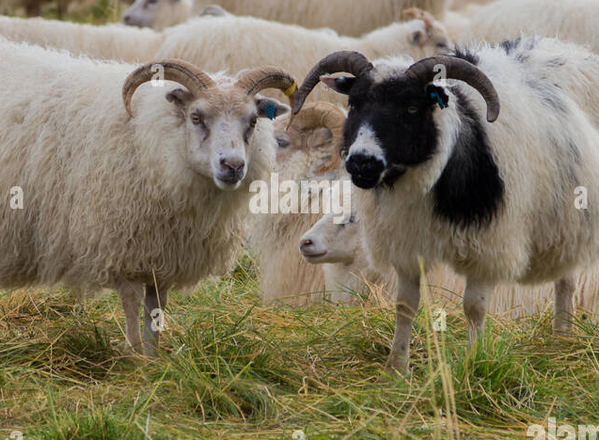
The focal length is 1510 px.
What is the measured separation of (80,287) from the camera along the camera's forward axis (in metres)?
5.70

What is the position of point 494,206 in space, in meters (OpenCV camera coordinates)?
(0.65, -0.05, 5.06)

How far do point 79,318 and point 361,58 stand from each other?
5.85 feet

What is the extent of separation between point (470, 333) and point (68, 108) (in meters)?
1.76

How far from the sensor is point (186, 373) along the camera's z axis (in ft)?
17.1

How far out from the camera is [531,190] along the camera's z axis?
17.0 feet

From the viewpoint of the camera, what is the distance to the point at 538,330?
577cm

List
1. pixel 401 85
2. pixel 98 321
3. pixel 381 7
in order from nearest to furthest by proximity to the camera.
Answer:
1. pixel 401 85
2. pixel 98 321
3. pixel 381 7

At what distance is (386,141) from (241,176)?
68 cm

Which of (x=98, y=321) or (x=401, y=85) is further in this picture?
(x=98, y=321)

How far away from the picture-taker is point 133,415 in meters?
4.86

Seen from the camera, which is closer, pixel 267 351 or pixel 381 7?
pixel 267 351

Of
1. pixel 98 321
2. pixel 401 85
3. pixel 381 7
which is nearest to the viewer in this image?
pixel 401 85

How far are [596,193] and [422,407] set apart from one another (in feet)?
3.38

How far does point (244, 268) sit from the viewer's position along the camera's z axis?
7478 mm

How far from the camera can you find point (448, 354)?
5255mm

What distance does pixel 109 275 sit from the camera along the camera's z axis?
18.3 ft

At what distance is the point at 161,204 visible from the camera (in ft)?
18.2

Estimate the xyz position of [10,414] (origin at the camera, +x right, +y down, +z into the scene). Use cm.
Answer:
(-97, 65, 508)

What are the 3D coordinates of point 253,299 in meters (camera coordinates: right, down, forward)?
(-0.20, 0.35, 6.62)

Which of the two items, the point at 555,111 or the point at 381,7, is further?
the point at 381,7

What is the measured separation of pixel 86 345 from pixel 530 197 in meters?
1.77

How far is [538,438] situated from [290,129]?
2850mm
